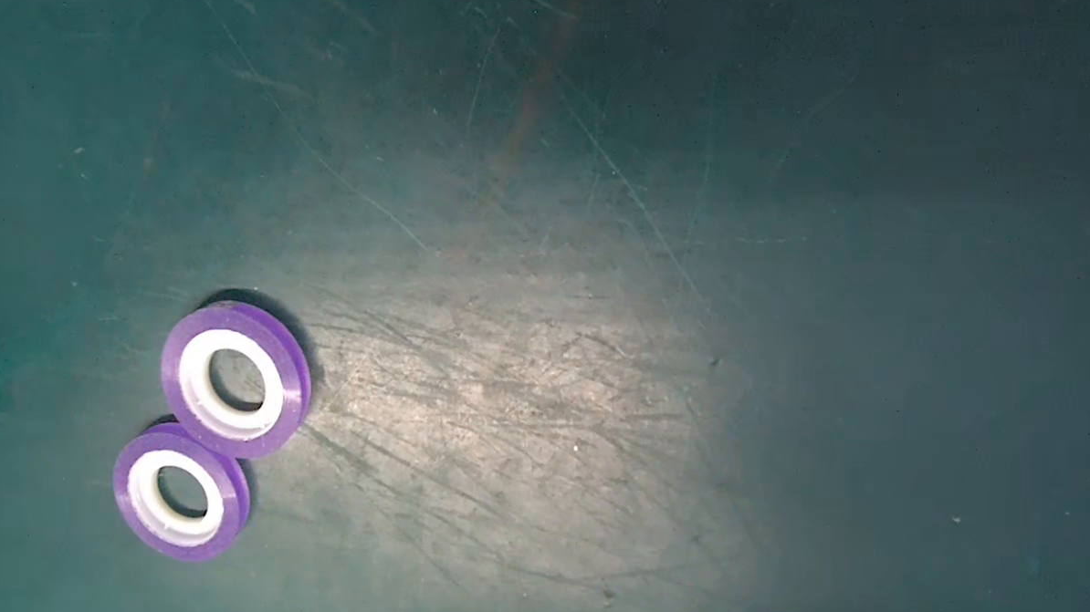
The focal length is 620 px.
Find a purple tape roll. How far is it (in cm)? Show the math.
Position in the image: (193, 539)
Endpoints: (119, 457), (239, 532)
Apparent size = sqrt((239 - 119)**2 + (532 - 457)**2) = 142 px
Real size ~ 5.4 cm
Depth = focal length * real size / apparent size = 620 * 5.4 / 142 = 23.6 cm
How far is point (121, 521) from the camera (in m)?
0.26
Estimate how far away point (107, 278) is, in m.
0.22
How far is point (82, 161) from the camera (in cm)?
21.1
